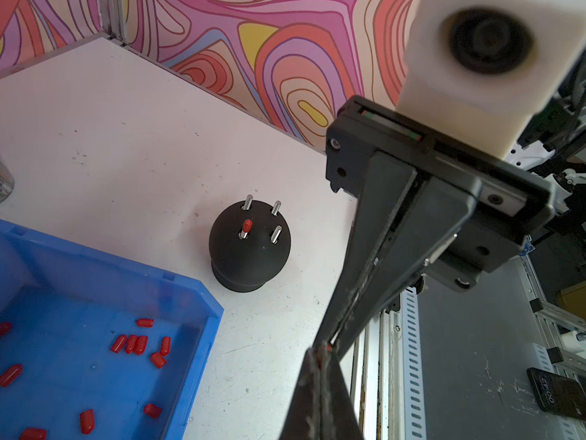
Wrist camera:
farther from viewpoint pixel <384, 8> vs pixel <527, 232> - pixel <384, 8>
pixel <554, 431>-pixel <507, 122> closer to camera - pixel <507, 122>
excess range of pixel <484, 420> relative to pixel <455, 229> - 34.4 centimeters
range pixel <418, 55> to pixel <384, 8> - 57.3 centimeters
